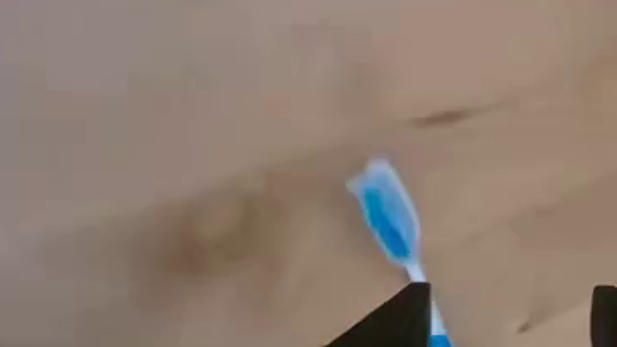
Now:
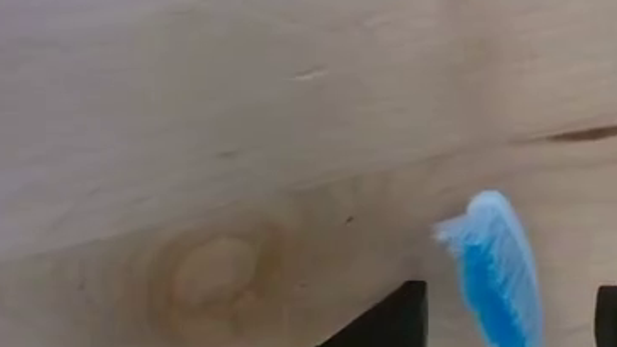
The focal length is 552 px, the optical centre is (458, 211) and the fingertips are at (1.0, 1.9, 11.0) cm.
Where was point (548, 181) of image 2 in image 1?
[416, 150]
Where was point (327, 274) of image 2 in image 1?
[283, 217]
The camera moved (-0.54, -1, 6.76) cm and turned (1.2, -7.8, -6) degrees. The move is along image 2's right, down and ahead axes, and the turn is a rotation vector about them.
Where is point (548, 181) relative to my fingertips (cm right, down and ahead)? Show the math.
Same point in image 1: (416, 150)
Lens distortion: small
Corrected for the turn = (416, 150) rotated by (-1.2, 7.8, 6) degrees = (497, 162)
Disparity in x = 497 - 548 = -51 px
Pixels from centre = 497 - 458 = 39 px
Depth = (focal length · move right - pixels from centre · move ahead) / disparity = (552 · (-0.54) - 39 · 6.76) / (-51) = (-298.08 - 263.64) / (-51) = -561.72 / (-51) = 11.0 cm
Right of the camera = (x - centre x) · depth / focal length = (548 - 458) · 11.0 / 552 = 1.8 cm
Down from the camera = (y - centre y) · depth / focal length = (181 - 211) · 11.0 / 552 = -0.6 cm
From the fingertips = (right, down, depth) - fingertips = (1.8, -0.6, 11.0) - (1.0, 1.9, 11.0) = (0.8, -2.5, 0.0) cm
Would closing now pinch that exact spot? no
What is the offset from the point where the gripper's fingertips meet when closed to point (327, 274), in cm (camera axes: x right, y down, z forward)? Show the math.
Same point in image 1: (283, 217)
Lens distortion: small
Corrected for the turn = (283, 217) rotated by (-1.2, 7.8, 6) degrees = (362, 214)
Disparity in y = 214 - 274 = -60 px
Pixels from centre = 214 - 211 = 3 px
Depth = (focal length · move down - pixels from centre · move ahead) / disparity = (552 · (-1) - 3 · 6.76) / (-60) = (-552 - 20.28) / (-60) = -572.28 / (-60) = 9.5 cm
Right of the camera = (x - centre x) · depth / focal length = (327 - 458) · 9.5 / 552 = -2.3 cm
Down from the camera = (y - centre y) · depth / focal length = (274 - 211) · 9.5 / 552 = 1.1 cm
From the fingertips = (right, down, depth) - fingertips = (-2.3, 1.1, 9.5) - (1.0, 1.9, 11.0) = (-3.3, -0.8, -1.5) cm
Would closing now pinch that exact spot? maybe
